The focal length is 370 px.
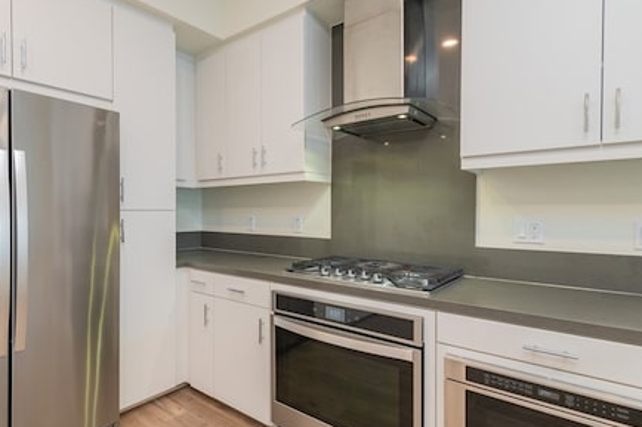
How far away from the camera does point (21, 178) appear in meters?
1.46

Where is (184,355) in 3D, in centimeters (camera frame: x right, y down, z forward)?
(-95, 97, 240)

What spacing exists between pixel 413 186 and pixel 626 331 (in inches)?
45.3

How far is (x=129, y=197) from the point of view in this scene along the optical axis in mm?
2060

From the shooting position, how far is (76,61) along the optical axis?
5.91 ft

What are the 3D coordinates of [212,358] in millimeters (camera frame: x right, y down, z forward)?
(-710, 928, 2272)

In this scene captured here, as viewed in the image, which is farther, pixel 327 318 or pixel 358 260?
pixel 358 260

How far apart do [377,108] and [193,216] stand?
194 centimetres

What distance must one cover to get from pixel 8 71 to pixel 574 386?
2.58m

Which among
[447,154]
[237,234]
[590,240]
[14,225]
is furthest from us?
[237,234]

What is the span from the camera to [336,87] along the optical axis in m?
2.47

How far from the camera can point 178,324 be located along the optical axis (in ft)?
7.84

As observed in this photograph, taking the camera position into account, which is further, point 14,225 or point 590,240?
point 590,240

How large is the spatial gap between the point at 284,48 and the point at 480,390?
2.04 metres

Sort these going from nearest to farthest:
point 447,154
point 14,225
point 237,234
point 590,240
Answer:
point 14,225
point 590,240
point 447,154
point 237,234

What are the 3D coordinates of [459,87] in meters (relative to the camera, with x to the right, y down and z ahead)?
(0.69, -0.65, 2.07)

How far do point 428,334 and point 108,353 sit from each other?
1.60 m

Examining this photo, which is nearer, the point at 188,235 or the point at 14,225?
the point at 14,225

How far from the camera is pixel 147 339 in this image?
2.17 meters

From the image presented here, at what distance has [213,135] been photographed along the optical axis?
8.71 feet

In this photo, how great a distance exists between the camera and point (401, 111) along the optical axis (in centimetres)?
184

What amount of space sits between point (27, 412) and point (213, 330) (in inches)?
40.3

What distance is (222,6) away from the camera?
8.30ft
